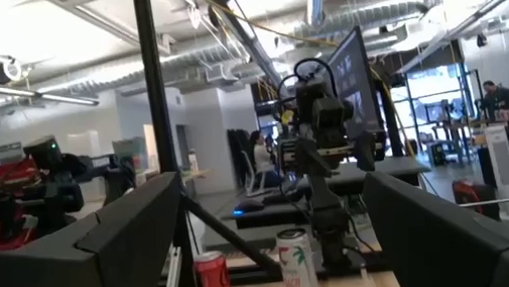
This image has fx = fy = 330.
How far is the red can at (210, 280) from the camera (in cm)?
61.7
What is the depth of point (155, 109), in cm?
80.7
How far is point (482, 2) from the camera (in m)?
4.316
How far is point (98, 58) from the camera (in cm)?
452.7
